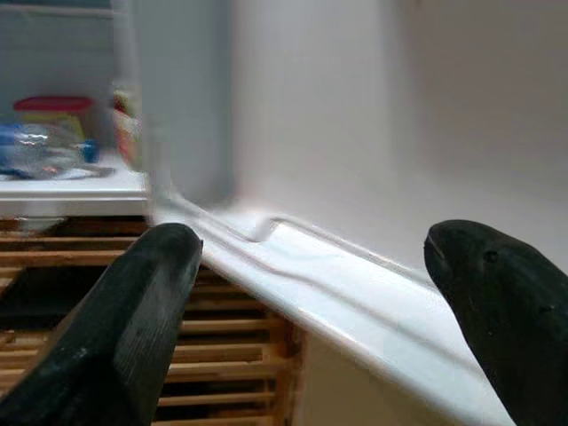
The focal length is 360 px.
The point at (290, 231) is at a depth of 26 cm.
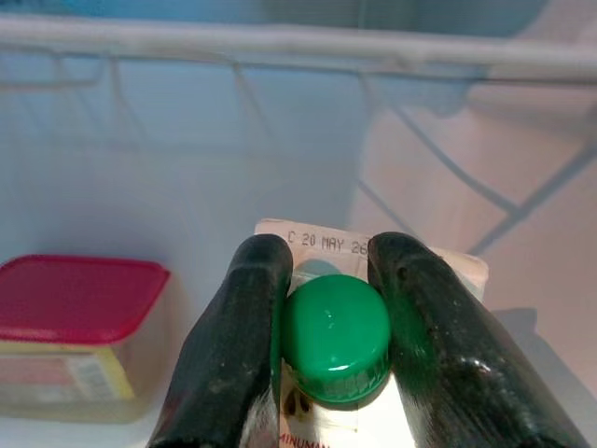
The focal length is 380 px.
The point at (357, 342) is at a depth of 8 cm.
